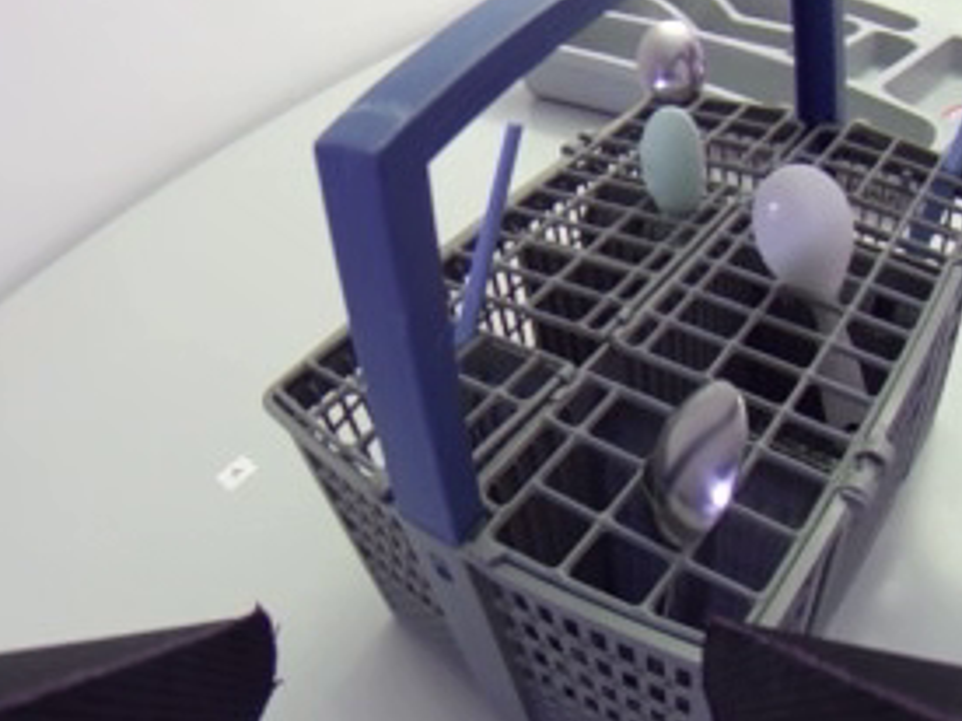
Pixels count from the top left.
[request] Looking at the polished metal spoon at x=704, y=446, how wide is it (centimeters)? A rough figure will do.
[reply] 2 centimeters
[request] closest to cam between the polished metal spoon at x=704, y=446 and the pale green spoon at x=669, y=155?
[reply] The polished metal spoon
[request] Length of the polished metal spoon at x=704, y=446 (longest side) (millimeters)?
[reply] 34 millimeters
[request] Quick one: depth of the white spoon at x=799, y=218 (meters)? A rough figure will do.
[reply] 0.19 meters
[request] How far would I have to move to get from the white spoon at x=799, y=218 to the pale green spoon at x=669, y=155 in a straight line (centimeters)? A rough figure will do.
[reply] 6 centimeters
